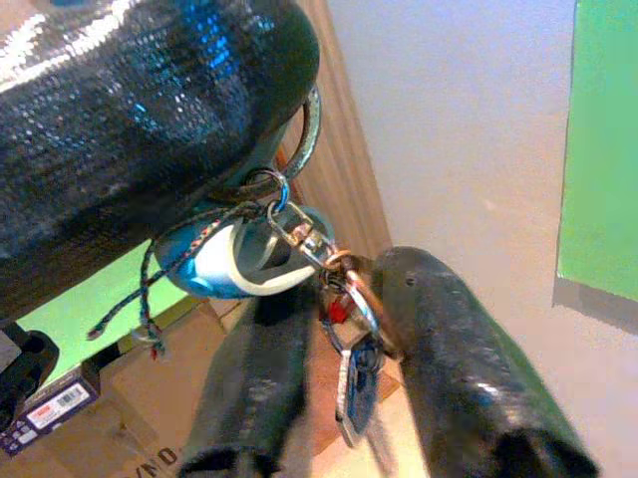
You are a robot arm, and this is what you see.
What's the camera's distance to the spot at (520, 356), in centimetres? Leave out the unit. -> 6.2
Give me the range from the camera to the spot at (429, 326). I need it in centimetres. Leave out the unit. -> 6.7
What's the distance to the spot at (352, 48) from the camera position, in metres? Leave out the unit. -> 0.476
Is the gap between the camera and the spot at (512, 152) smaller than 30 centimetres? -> No
